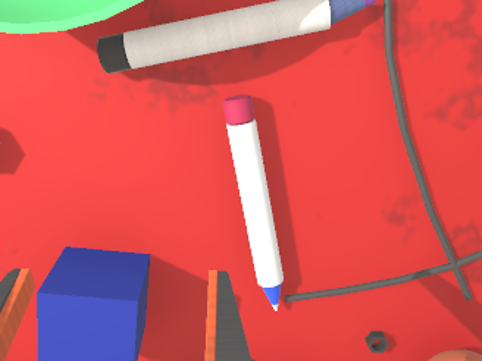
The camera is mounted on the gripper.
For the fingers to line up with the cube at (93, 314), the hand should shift 3 centimeters left.
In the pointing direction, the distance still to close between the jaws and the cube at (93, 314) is 6 centimeters.
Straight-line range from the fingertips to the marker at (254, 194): 11 centimeters.
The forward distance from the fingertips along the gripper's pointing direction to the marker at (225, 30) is 11 centimeters.
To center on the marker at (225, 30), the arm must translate right.
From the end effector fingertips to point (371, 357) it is 19 centimeters.
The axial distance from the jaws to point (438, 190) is 11 centimeters.
